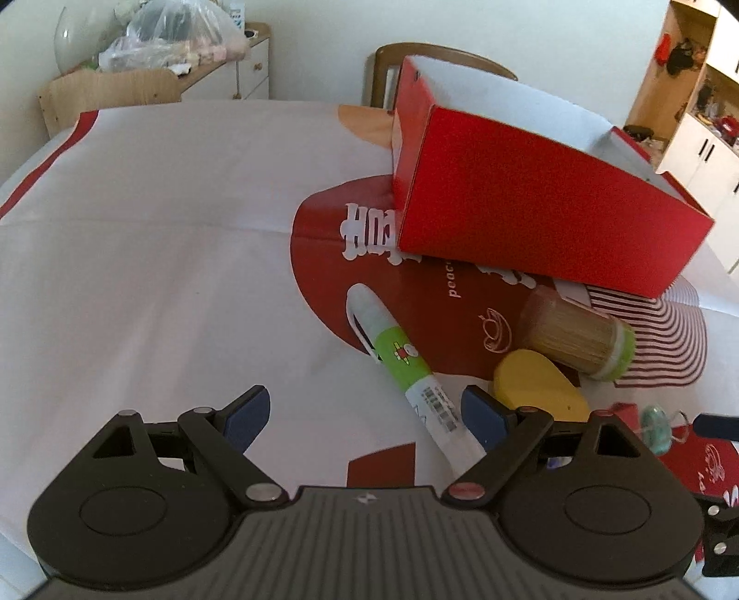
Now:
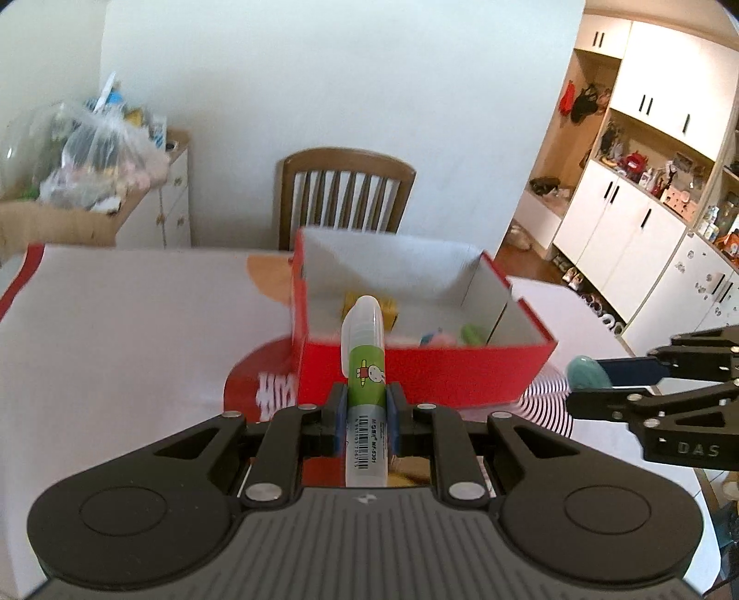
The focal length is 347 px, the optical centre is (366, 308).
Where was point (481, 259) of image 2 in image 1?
[612, 134]
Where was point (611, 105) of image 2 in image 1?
[707, 62]
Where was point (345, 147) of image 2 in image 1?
[441, 45]
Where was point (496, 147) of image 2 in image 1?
[599, 68]
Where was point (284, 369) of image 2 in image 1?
[383, 204]
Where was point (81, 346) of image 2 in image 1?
[118, 185]
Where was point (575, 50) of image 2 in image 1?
[671, 2]
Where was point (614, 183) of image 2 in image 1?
[710, 141]
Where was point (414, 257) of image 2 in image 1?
[540, 115]
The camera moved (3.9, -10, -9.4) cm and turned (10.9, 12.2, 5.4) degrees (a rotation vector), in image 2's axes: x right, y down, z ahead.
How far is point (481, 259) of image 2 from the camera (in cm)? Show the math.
In image 1: (612, 134)
Lens distortion: too large to triangulate
Estimated depth ≈ 49.6 cm
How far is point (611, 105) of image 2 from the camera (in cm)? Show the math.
In image 1: (707, 62)
Lens distortion: too large to triangulate
Estimated depth ≈ 171.6 cm
